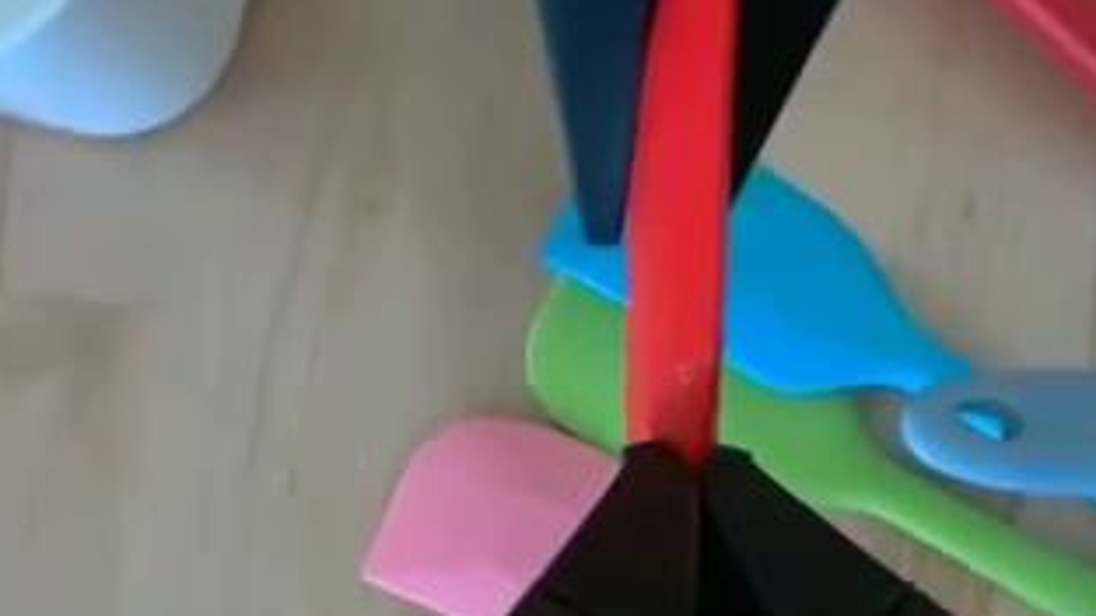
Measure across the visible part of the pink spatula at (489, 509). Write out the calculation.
Actual span ≈ 3.8 cm
Edge pixels: (438, 613), (532, 425)
Apparent span = √((532 − 438)² + (613 − 425)²) = 210 px
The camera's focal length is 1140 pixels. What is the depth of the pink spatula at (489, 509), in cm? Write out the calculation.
Depth = focal length × actual span ÷ apparent span = 1140 × 3.8 ÷ 210 = 20.6 cm
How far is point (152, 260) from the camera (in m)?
0.208
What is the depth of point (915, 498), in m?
0.213
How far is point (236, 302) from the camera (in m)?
0.209
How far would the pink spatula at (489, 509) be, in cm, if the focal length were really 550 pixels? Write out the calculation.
Depth = focal length × actual span ÷ apparent span = 550 × 3.8 ÷ 210 = 10.0 cm
